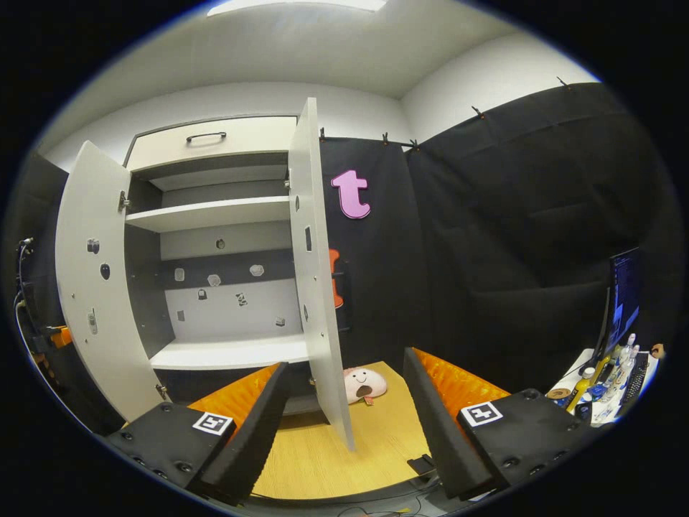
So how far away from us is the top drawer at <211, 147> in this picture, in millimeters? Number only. 492
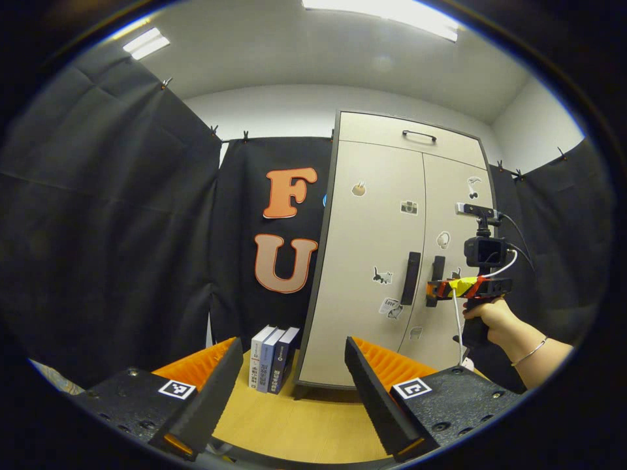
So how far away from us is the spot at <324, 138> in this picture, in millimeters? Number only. 1079
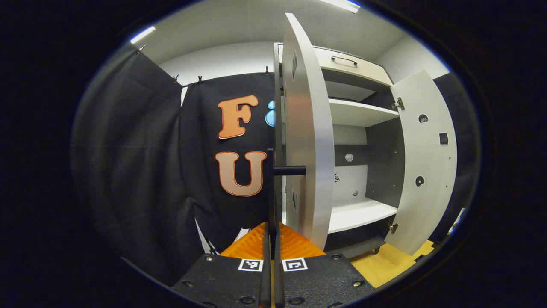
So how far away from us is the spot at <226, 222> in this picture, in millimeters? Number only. 867
